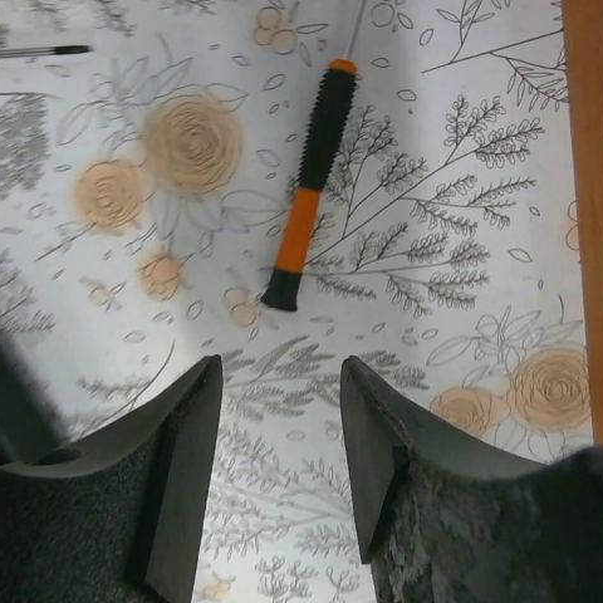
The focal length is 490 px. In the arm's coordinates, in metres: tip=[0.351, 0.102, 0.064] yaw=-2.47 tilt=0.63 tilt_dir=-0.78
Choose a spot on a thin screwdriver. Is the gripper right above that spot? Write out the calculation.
Thin screwdriver: at (337, 88)
Going straight down, the gripper lands at: (294, 315)
Gap right in the picture: about 0.016 m
Gap up in the picture: about 0.088 m
Picture right, in the arm's axes = (cos(yaw), sin(yaw)) = (cos(-2.47), sin(-2.47)) = (-0.783, -0.622)
Picture up, in the arm's axes = (-sin(yaw), cos(yaw)) = (0.622, -0.783)
Move = gap right * picture right + gap up * picture up = 0.016 * (-0.783, -0.622) + 0.088 * (0.622, -0.783) = (0.042, -0.079) m
New position = tip + move = (0.351, 0.102) + (0.042, -0.079) = (0.393, 0.023) m
Distance to move = sqrt(0.042^2 + (-0.079)^2) = 0.089 m
Lined up (within 0.02 m)? 0.089 >= 0.02, so no
